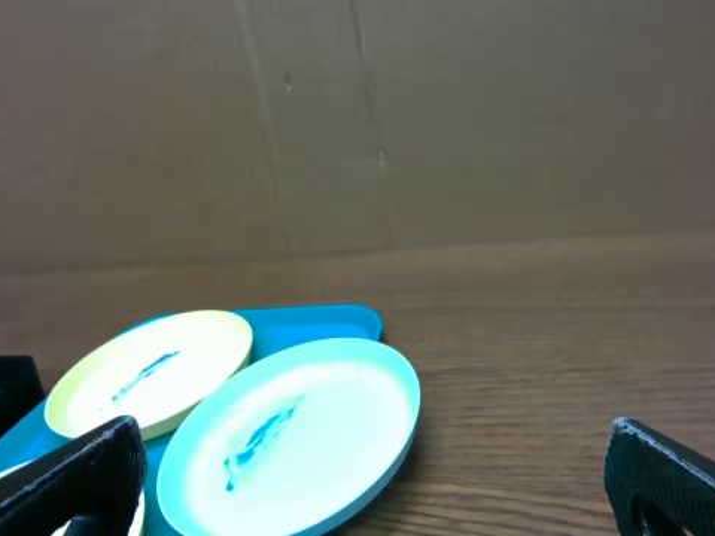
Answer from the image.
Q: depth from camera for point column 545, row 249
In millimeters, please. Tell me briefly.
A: Relative to the camera, point column 545, row 249 sits at a depth of 550 mm.
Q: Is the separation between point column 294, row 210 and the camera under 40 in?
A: Yes
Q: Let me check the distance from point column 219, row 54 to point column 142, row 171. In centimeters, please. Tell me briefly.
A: The estimated distance from point column 142, row 171 to point column 219, row 54 is 21.8 cm.
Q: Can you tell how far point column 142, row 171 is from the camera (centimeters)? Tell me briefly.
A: The depth of point column 142, row 171 is 70.7 cm.
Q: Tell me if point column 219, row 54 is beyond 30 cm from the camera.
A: Yes
